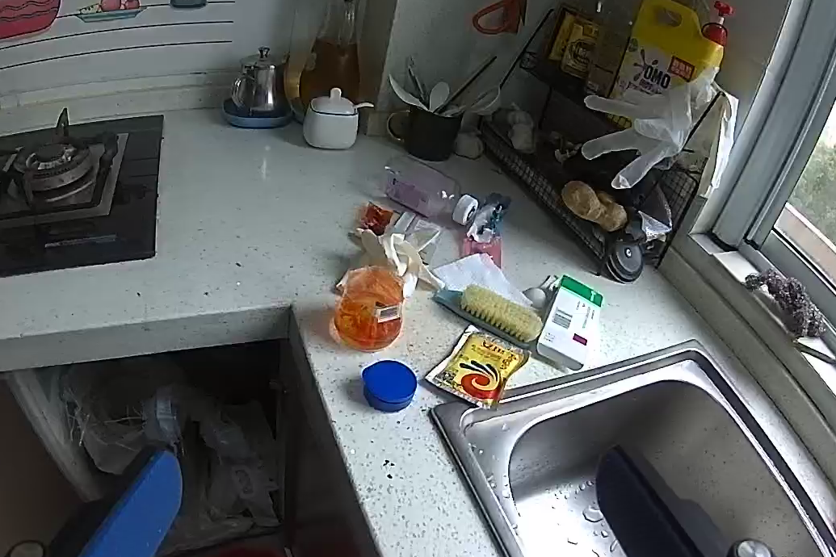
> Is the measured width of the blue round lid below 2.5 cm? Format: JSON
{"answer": false}
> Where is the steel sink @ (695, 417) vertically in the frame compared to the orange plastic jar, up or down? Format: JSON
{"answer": "down"}
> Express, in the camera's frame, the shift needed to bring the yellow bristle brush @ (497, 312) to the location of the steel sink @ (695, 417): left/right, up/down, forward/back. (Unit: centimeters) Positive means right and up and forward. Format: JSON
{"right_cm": 27.9, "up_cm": -13.6, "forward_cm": 3.4}
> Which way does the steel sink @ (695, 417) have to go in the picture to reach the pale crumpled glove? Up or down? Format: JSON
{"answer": "up"}
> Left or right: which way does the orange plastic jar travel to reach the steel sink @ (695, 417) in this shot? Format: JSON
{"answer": "right"}
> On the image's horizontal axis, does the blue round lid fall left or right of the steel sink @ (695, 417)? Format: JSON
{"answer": "left"}
